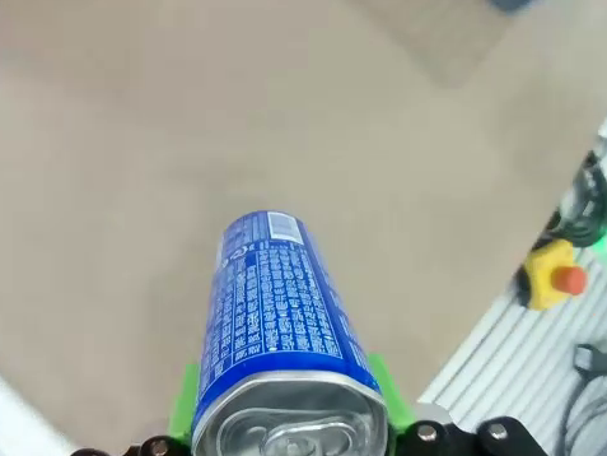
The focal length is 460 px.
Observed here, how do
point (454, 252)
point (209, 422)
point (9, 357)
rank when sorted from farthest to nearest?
point (454, 252)
point (9, 357)
point (209, 422)

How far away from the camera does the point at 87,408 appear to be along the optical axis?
0.370 m

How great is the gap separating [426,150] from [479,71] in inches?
4.50

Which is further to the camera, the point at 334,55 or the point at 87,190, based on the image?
the point at 334,55

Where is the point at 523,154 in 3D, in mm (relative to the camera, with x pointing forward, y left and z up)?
(461, -240, 80)

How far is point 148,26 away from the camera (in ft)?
1.263

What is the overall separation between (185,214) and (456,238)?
25.9 cm

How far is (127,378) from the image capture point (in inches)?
14.90

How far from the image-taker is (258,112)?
1.327 feet

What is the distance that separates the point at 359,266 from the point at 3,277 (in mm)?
329

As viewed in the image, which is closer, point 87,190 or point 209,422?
point 209,422

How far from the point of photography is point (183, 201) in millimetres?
390

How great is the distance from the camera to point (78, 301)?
1.215 feet

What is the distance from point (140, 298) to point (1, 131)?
205 millimetres

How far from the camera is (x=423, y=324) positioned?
43.4cm

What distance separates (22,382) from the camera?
35.7 centimetres

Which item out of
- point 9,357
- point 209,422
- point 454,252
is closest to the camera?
point 209,422

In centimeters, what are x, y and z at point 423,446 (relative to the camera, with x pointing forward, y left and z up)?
(9.5, -2.8, -4.9)

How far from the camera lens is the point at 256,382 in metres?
0.101

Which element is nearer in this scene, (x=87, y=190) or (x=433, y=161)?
(x=87, y=190)

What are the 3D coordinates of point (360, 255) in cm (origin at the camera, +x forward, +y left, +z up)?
(42.2, -5.3, -2.5)

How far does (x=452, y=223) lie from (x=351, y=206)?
106mm

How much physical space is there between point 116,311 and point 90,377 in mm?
68
